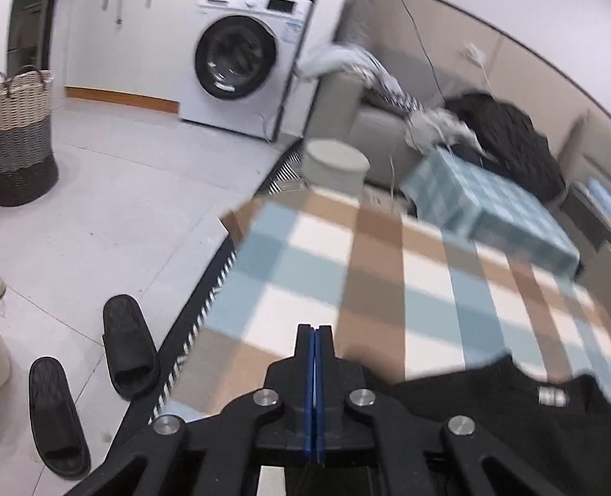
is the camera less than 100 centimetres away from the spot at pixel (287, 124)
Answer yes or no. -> no
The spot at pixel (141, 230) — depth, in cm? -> Somewhere near 106.6 centimetres.
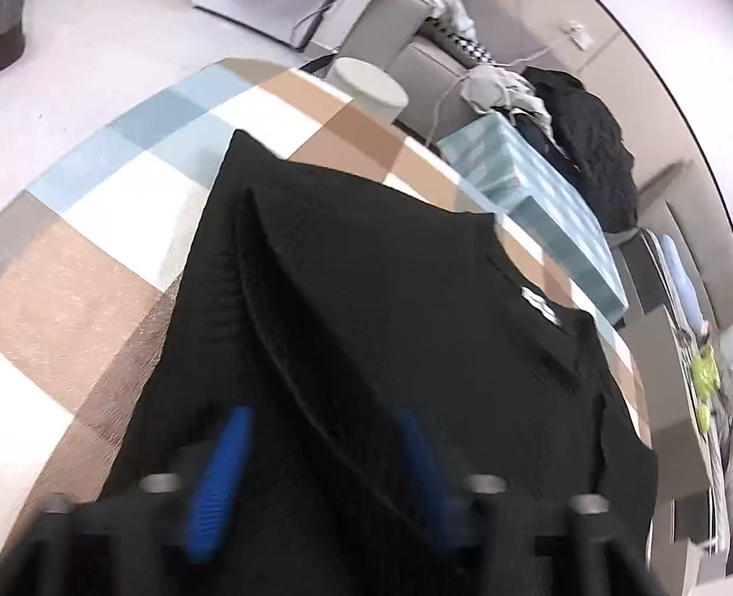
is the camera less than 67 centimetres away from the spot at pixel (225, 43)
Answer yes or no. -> no
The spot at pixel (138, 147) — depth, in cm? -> Somewhere near 18.8 centimetres.
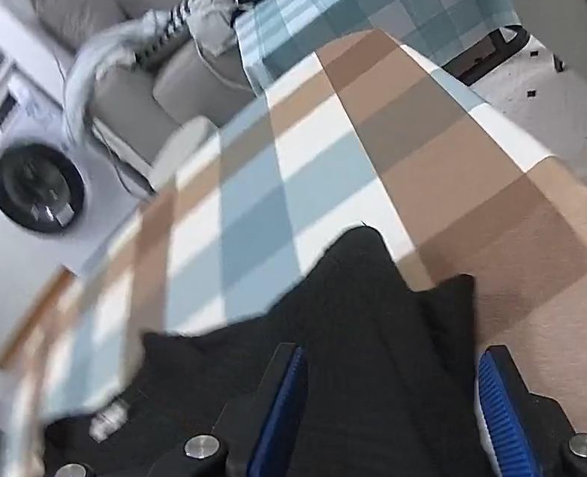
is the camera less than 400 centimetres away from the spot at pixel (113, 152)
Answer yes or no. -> yes
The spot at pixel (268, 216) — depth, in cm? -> Somewhere near 35.4 centimetres.
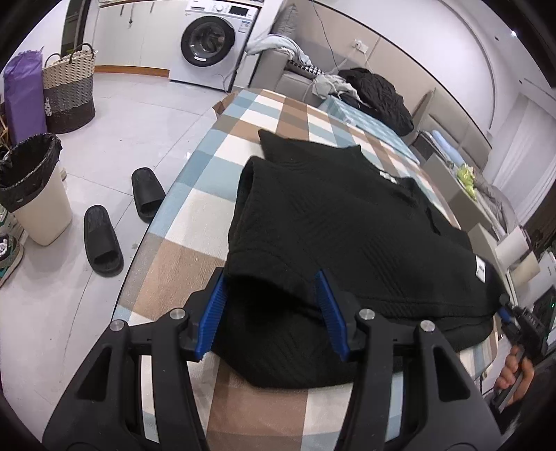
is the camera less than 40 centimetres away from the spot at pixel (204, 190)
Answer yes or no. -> yes
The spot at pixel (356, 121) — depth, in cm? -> Somewhere near 115.2 centimetres.
